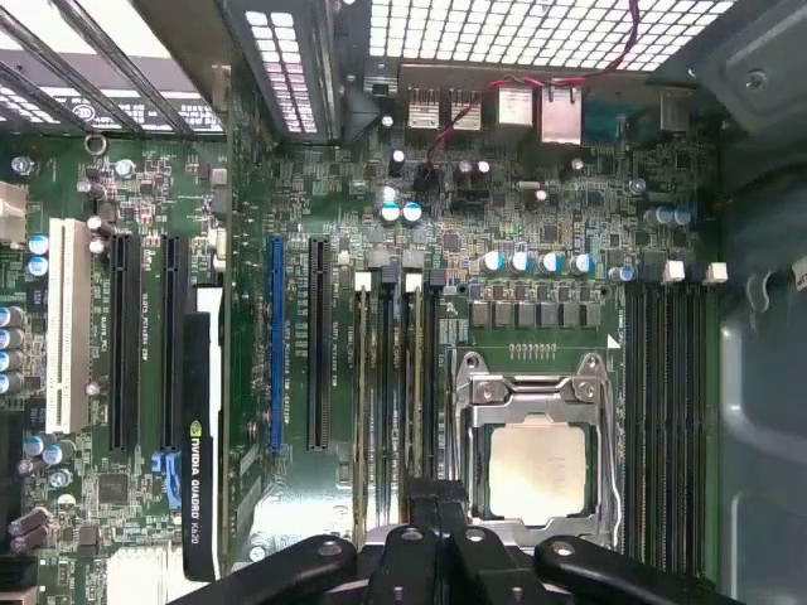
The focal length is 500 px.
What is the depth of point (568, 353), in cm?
22.8
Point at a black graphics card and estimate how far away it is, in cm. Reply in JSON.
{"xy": [197, 427], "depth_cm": 14.7}
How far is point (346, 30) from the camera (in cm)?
16.7
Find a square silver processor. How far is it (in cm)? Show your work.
Position in the image: (537, 468)
Endpoints: (538, 415), (538, 523)
Size in pixels = 523 − 415 = 108 px
Physical size ≈ 4.8 cm
Distance from the camera = focal length × physical size / size in pixels = 500 × 4.8 / 108 = 22.2 cm
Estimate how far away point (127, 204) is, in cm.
21.3
